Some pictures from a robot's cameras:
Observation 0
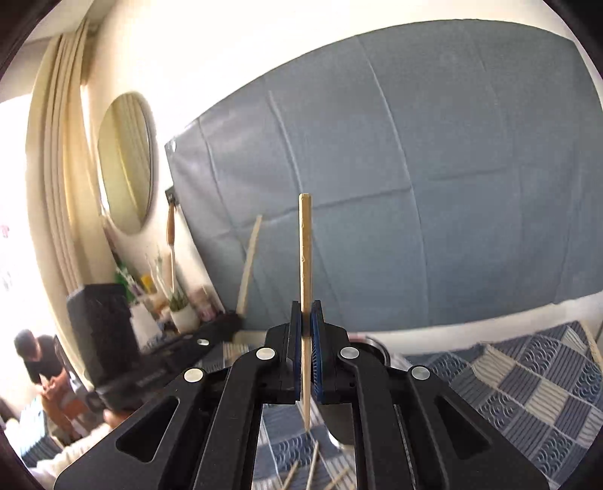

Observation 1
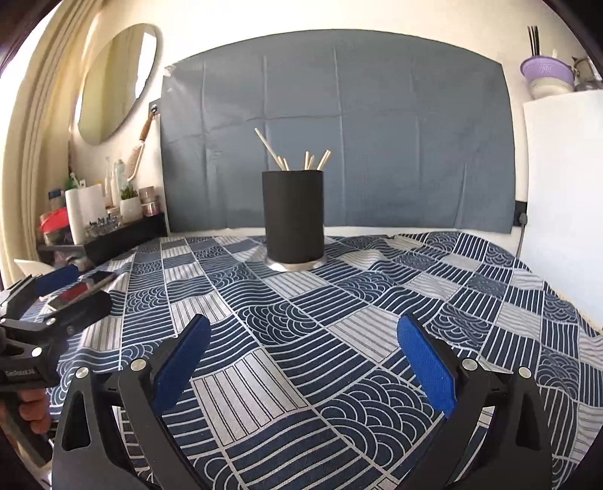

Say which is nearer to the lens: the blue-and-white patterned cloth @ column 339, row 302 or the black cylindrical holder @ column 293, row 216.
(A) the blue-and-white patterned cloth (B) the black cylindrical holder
A
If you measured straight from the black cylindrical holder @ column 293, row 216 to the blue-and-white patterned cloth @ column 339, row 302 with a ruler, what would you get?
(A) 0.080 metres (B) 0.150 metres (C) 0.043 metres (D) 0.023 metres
B
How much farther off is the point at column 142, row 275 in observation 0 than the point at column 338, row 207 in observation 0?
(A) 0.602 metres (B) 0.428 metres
B
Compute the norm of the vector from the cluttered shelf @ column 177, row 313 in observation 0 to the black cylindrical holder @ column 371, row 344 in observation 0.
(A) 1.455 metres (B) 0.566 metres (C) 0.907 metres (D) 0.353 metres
B
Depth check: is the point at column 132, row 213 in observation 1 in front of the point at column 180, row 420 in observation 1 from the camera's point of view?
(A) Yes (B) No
B
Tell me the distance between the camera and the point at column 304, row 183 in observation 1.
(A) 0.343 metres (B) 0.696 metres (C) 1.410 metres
A
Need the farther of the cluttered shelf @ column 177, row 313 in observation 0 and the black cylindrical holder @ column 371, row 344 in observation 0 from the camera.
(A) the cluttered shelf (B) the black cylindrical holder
A
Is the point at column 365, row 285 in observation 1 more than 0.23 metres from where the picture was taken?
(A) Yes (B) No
A
